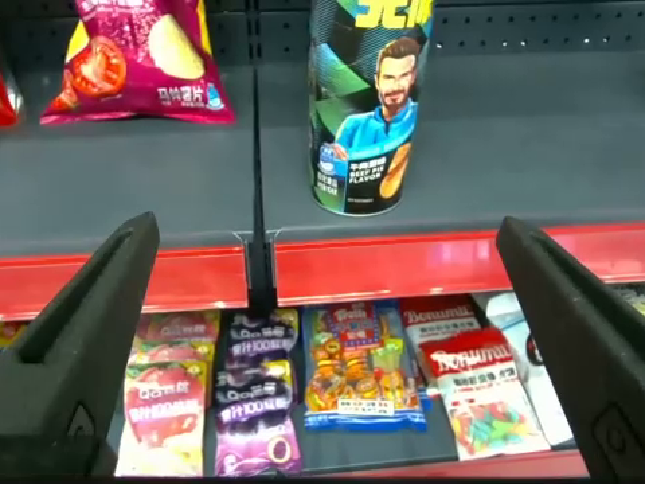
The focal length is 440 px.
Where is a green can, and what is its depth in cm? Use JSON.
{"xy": [371, 34], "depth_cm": 20.8}
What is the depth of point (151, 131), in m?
0.375
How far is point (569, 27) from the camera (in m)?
0.494
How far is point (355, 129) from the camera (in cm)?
24.3
